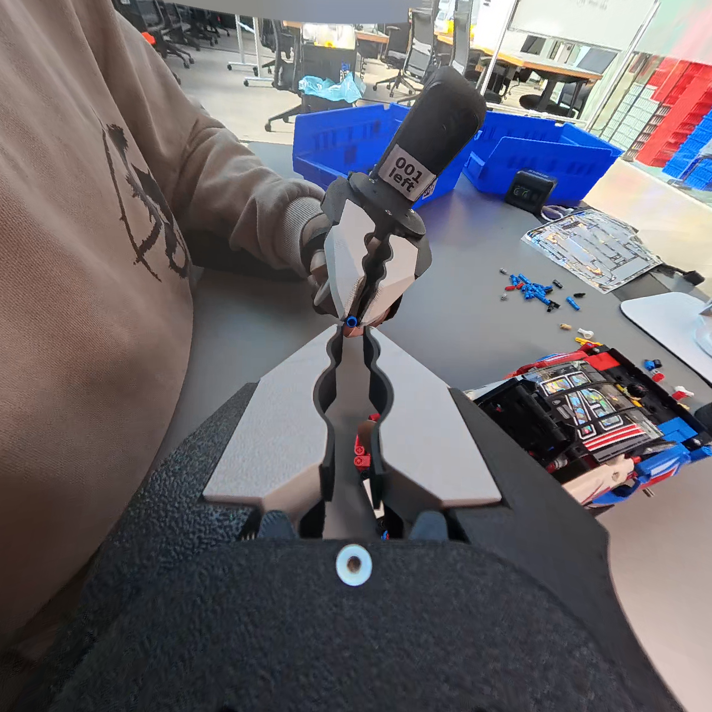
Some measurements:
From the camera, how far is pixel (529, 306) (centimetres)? Maybe 39.9 centimetres.
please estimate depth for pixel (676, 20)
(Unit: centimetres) Pixel (676, 20) sits about 333.4 centimetres away.
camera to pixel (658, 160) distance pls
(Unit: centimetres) I'd estimate 377.3 centimetres.
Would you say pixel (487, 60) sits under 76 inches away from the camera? No.
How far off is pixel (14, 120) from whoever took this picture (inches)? Pixel (14, 120) sits about 6.1 inches away.
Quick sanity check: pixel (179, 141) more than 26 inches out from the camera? No.
